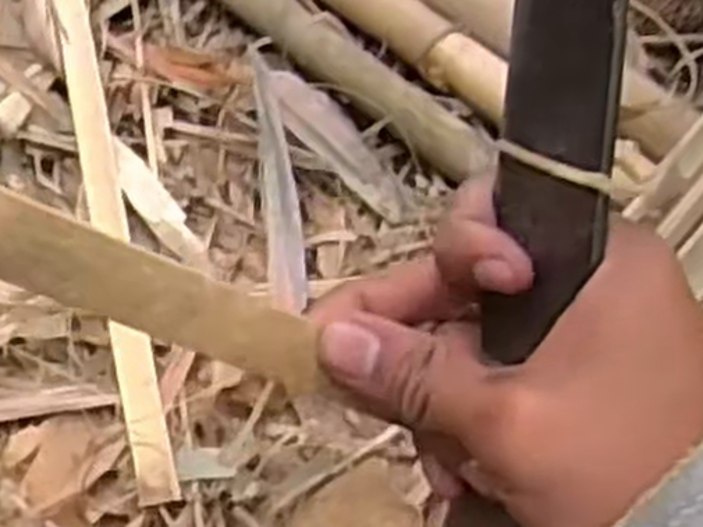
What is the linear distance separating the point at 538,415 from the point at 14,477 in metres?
0.511

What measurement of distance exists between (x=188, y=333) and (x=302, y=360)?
4.0 cm

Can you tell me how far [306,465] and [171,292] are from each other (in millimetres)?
482

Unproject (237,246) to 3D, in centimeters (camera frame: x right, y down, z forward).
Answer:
(-8.1, -1.2, 78.2)

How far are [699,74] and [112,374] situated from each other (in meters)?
0.470

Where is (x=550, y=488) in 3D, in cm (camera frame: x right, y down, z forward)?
(4.4, 5.0, 25.6)

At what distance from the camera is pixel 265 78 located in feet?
2.541

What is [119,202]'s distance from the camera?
0.762 meters

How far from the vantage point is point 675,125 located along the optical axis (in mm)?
765

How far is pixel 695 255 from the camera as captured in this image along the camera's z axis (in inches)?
28.20

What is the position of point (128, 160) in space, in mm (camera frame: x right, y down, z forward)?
(-157, -72, 771)

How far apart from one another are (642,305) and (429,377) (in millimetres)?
54

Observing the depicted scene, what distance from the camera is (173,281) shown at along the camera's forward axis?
0.824 ft

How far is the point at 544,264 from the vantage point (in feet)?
0.940

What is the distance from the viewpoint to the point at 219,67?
2.717 ft

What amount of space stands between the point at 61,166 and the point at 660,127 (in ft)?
1.404

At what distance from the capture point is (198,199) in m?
0.788

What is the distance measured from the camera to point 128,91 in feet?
2.713
